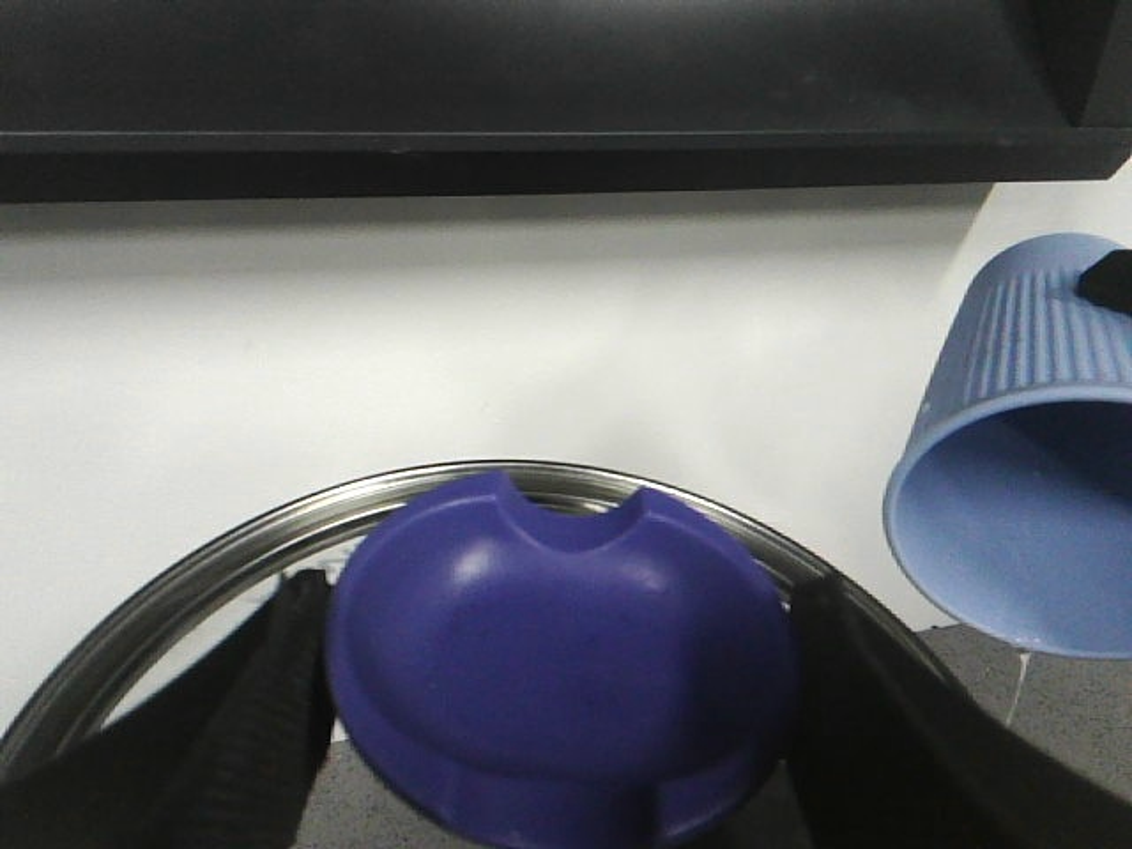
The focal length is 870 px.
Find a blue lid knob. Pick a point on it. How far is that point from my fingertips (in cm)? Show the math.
Where the fingertips would meet: pixel (564, 637), depth ~ 11.6 cm
Blue lid knob: pixel (556, 680), depth ~ 11.7 cm
Ahead = object depth - fingertip depth = 11.7 - 11.6 = 0.1 cm
Right of the fingertips ~ -0.1 cm
Down from the fingertips ~ 0.6 cm
Straight-line distance = sqrt(ahead**2 + right**2 + down**2) = sqrt(0.1**2 + (-0.1)**2 + 0.6**2) = 0.6 cm
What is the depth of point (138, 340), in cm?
35.0
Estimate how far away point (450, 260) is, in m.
0.378
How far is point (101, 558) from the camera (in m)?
0.382
